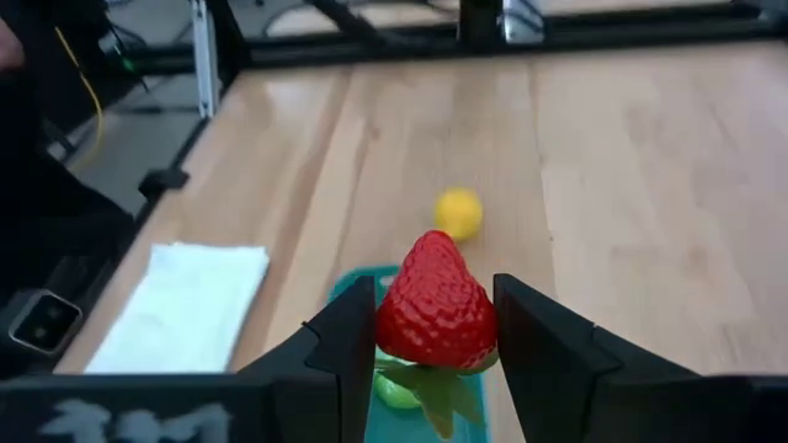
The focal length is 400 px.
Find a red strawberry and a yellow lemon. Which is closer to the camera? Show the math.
Red strawberry: pixel (436, 331), depth ≈ 8.9 cm
Yellow lemon: pixel (458, 207), depth ≈ 33.6 cm
Compare the depths: 8.9 < 33.6
Closer: red strawberry
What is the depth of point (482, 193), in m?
0.39
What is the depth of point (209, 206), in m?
0.42
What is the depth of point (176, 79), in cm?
62.0
